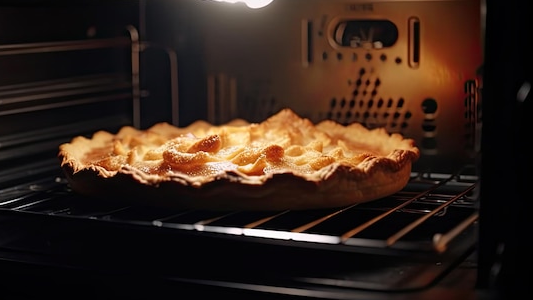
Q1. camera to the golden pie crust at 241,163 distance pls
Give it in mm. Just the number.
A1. 1150

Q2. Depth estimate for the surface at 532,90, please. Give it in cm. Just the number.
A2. 97.0

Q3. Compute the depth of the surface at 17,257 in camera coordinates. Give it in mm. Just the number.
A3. 1083

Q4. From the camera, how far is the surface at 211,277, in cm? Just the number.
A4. 102.4

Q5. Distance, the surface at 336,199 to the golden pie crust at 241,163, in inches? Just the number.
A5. 3.8

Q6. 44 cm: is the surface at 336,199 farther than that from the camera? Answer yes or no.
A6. yes

